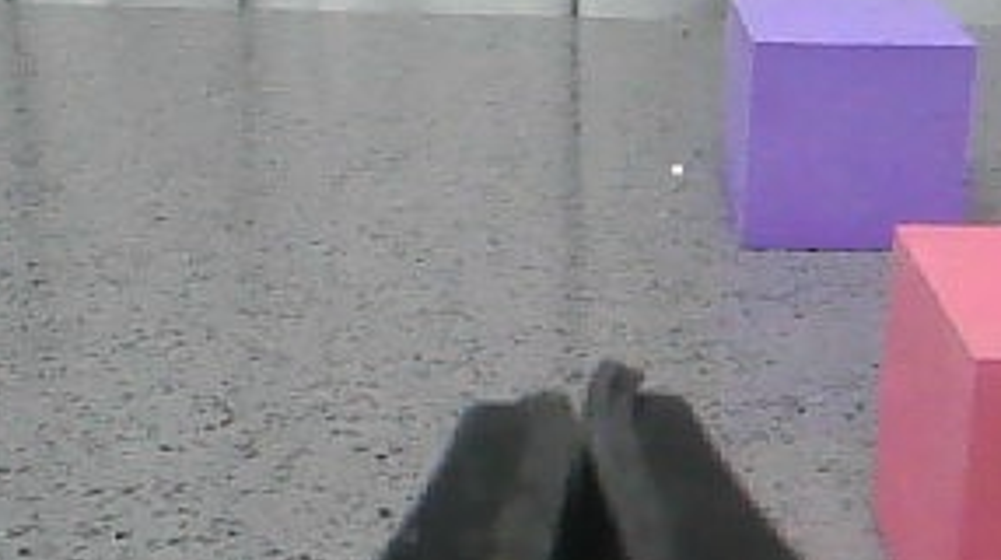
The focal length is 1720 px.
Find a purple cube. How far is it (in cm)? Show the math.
Pixel: (845, 85)
Edges: (726, 120), (971, 120)
Span in pixels = 971 − 726 = 245 px
Real span ≈ 6.6 cm
Distance from the camera = focal length × real span / span in pixels = 1720 × 6.6 / 245 = 46.3 cm
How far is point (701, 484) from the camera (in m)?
0.10
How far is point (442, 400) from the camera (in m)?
0.38
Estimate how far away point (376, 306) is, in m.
0.43
